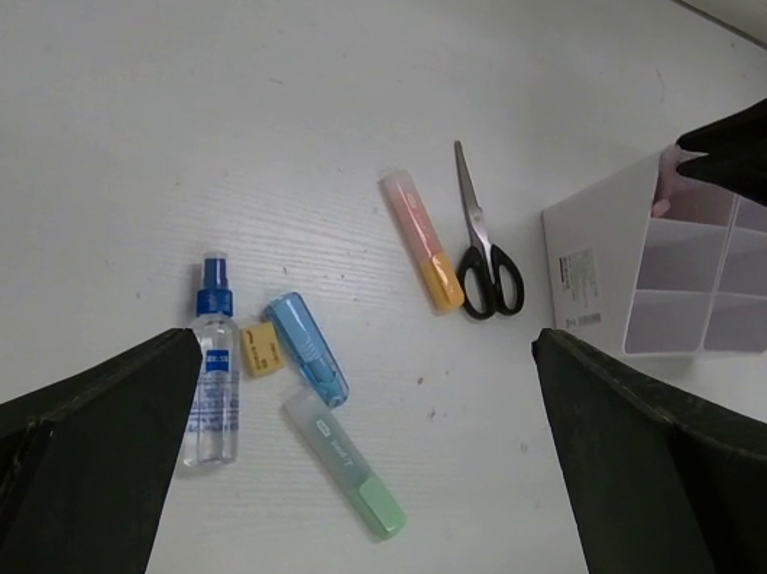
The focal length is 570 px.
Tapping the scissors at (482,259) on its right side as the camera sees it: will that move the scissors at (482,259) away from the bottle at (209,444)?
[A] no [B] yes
[A] no
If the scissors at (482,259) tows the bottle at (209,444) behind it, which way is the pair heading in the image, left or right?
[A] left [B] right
[B] right
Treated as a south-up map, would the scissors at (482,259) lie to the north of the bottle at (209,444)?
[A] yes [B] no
[B] no
